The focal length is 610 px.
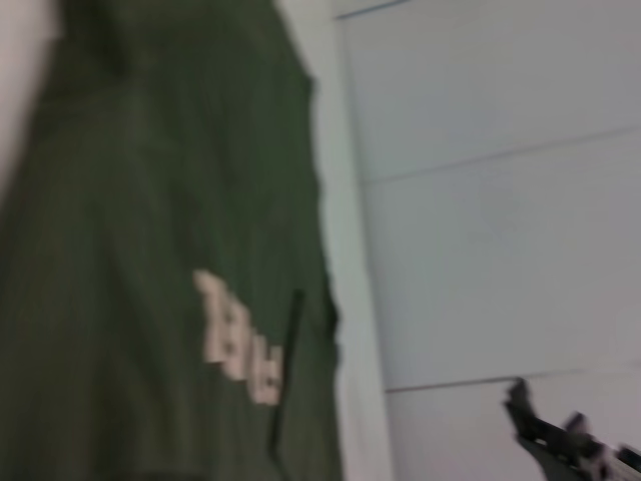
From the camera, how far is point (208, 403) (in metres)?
0.326

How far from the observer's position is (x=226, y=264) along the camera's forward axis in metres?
0.395

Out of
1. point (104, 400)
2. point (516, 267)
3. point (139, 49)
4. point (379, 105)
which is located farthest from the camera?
point (379, 105)

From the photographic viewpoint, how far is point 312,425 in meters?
0.500

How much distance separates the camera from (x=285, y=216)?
0.562 m

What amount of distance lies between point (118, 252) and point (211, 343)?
0.105 m

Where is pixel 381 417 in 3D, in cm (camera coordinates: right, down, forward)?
(9.7, 25.0, 88.2)

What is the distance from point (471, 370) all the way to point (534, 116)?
45.2 cm

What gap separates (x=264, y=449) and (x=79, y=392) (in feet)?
0.653

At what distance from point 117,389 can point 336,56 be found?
1025mm

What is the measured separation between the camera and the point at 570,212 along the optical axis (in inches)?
38.64

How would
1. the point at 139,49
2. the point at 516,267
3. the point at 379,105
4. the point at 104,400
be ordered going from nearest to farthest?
the point at 104,400, the point at 139,49, the point at 516,267, the point at 379,105

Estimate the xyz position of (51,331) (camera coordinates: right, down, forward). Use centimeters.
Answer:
(-8.9, 3.0, 20.9)

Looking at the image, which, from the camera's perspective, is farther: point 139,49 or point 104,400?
point 139,49

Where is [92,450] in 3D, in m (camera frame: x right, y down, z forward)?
(-0.080, 0.075, 0.223)

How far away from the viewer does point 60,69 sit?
0.841 feet

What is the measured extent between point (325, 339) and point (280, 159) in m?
0.180

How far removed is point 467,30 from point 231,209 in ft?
2.922

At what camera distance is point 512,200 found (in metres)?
1.017

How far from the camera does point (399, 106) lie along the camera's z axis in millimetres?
1144

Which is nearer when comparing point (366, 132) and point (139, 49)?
point (139, 49)

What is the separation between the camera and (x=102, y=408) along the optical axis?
0.232m

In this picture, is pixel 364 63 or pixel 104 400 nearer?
pixel 104 400
